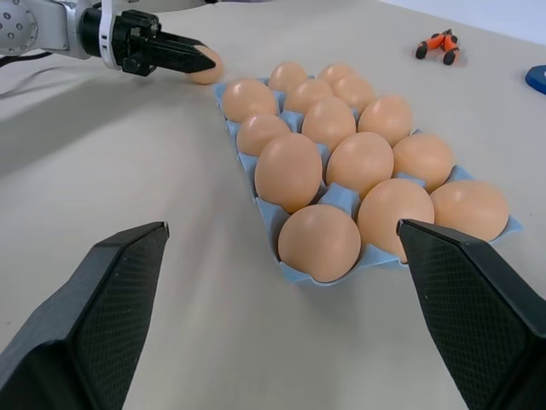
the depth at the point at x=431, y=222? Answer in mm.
I'd say 181 millimetres.
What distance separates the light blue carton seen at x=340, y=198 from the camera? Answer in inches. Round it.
That's 8 inches.
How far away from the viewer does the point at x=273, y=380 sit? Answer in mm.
Close to 151 millimetres.
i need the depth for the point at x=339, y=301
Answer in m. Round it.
It's roughly 0.18 metres from the lens.
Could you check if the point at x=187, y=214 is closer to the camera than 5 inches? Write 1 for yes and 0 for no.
0
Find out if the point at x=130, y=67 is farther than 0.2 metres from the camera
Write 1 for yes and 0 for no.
1
